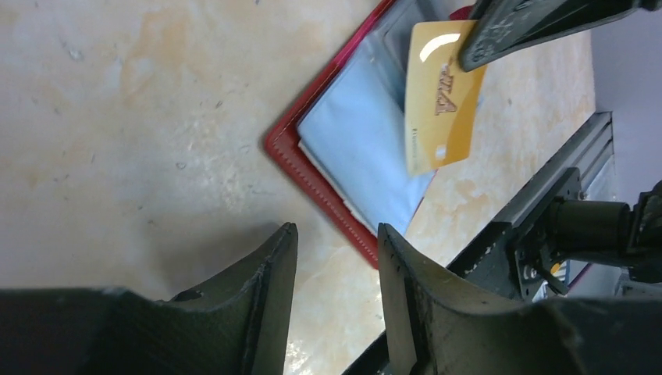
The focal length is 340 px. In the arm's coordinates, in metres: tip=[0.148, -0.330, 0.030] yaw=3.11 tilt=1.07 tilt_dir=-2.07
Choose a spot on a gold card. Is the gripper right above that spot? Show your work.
Gold card: at (442, 91)
Where the gripper would land: (310, 228)
Gap right in the picture ≈ 0.071 m
Gap up in the picture ≈ 0.075 m
Picture right, in the arm's axes = (cos(yaw), sin(yaw)) = (cos(3.11), sin(3.11)) = (-1.000, 0.032)
Picture up, in the arm's axes = (-sin(yaw), cos(yaw)) = (-0.032, -1.000)
Move = gap right · picture right + gap up · picture up = 0.071 · (-1.000, 0.032) + 0.075 · (-0.032, -1.000) = (-0.073, -0.073) m
Target = tip + move = (0.148, -0.330) + (-0.073, -0.073) = (0.075, -0.403) m
Distance to move = √((-0.073)² + (-0.073)²) = 0.103 m
Lined up (within 0.02 m)? 0.103 ≥ 0.02, so no
